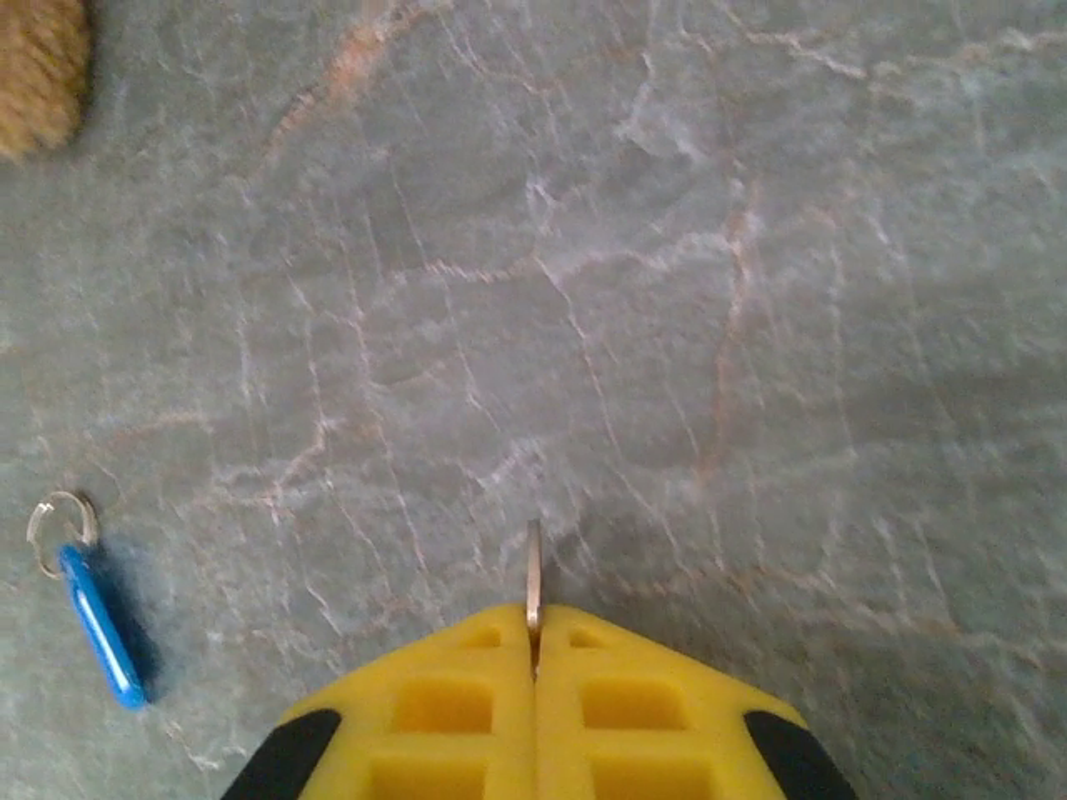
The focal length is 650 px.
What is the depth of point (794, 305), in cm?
8.8
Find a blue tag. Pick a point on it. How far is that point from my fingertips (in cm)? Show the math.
Where the fingertips would meet: at (542, 639), depth ≈ 9.3 cm
Blue tag: at (97, 624), depth ≈ 16.2 cm
Ahead = object depth - fingertip depth = 16.2 - 9.3 = 6.9 cm
Right of the fingertips ≈ -11.1 cm
Down from the fingertips ≈ 2.2 cm
Total distance = √(ahead² + right² + down²) = √(6.9² + (-11.1)² + 2.2²) = 13.3 cm
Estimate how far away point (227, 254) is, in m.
0.146
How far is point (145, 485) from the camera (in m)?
0.163
